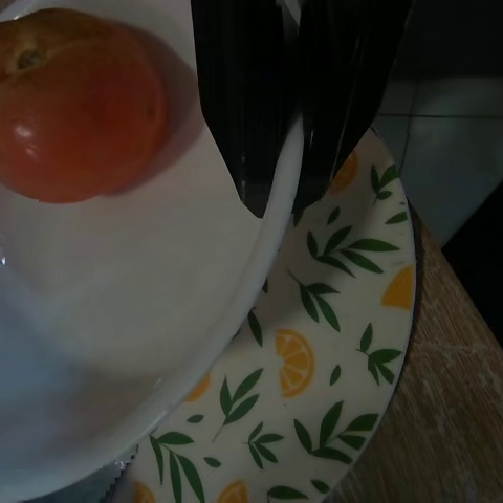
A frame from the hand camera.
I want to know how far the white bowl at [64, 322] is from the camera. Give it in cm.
The white bowl at [64, 322] sits about 14.7 centimeters away.
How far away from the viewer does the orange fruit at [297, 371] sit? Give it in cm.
Roughly 13.2 centimeters from the viewpoint.
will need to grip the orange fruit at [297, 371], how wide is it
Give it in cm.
The orange fruit at [297, 371]: about 1.0 centimeters.
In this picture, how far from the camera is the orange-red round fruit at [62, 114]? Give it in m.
0.118 meters.
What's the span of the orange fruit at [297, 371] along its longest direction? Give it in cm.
close to 1.9 centimeters
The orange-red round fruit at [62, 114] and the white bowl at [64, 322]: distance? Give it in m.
Roughly 0.071 meters.
